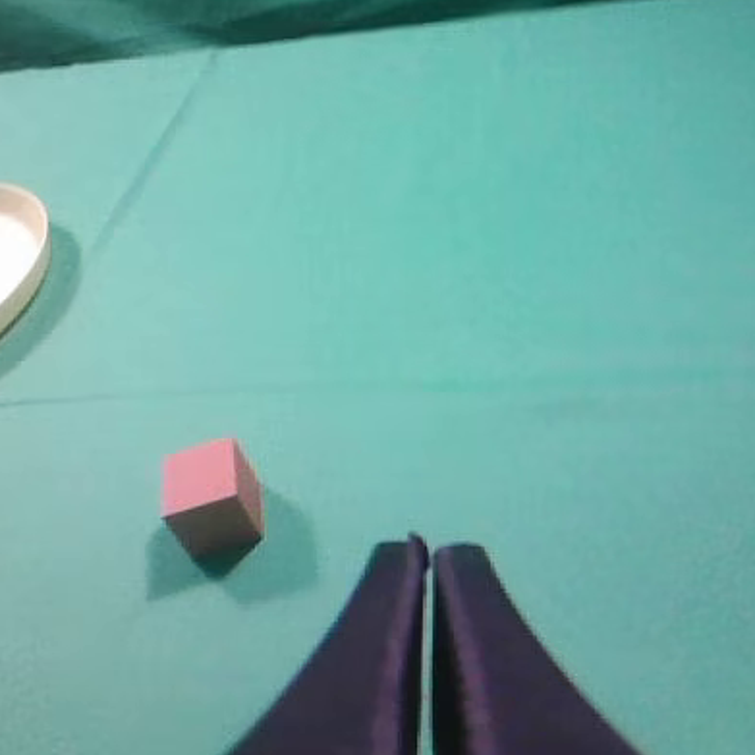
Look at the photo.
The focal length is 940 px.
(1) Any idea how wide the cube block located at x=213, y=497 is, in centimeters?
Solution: Approx. 3.9 centimeters.
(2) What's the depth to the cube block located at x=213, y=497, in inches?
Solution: Approx. 14.0 inches.
